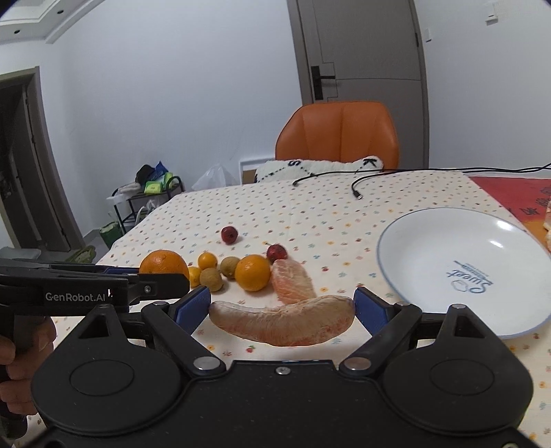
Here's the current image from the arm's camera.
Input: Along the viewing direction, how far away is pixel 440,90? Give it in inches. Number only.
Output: 47.7
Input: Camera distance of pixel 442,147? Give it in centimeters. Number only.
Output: 136.6
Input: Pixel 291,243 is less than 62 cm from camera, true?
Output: Yes.
